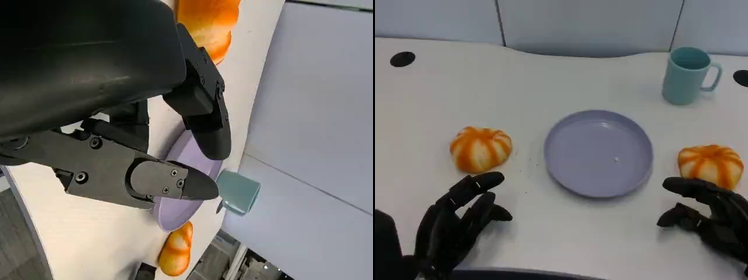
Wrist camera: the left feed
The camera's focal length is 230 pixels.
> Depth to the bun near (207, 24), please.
212 mm
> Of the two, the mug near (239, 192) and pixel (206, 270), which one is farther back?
pixel (206, 270)
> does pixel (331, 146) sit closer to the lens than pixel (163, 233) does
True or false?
false
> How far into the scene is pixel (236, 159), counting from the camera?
677 mm
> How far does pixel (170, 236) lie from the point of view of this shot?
450 mm
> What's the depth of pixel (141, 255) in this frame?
381 mm
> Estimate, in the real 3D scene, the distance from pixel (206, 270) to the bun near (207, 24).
4754 mm
